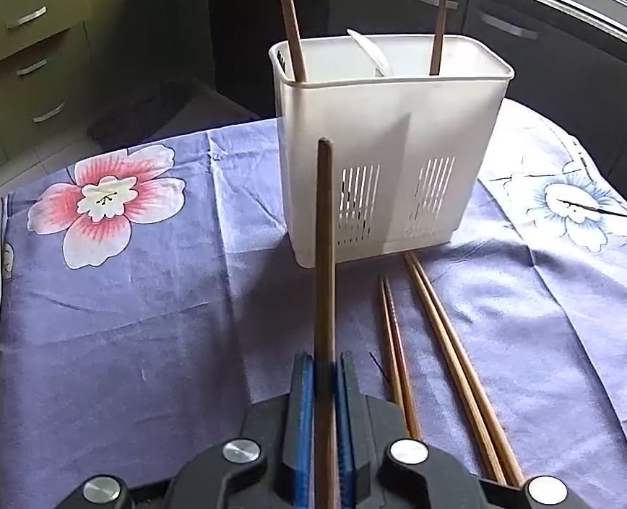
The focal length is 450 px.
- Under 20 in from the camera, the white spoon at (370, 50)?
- yes
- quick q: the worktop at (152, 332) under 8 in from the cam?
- no
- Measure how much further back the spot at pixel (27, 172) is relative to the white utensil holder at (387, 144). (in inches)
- 51 in
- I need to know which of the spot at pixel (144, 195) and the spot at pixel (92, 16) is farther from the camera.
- the spot at pixel (92, 16)
